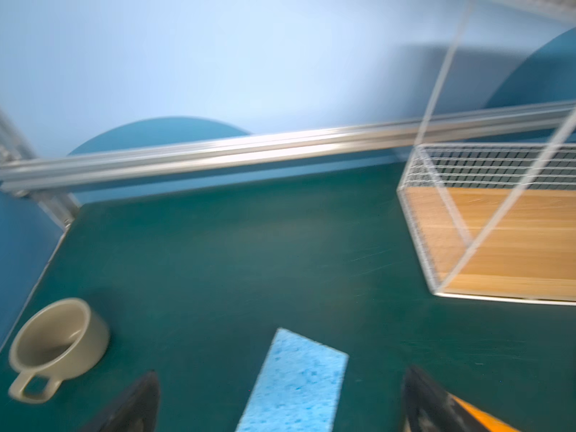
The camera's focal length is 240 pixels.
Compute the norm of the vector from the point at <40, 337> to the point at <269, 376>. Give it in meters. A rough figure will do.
0.23 meters.

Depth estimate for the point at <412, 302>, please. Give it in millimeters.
285 millimeters.

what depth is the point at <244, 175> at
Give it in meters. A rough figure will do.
0.44 meters.

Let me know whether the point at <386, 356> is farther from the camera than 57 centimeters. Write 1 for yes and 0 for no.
0

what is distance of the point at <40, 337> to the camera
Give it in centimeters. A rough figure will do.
23 centimeters.

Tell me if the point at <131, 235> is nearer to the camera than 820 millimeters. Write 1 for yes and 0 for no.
1

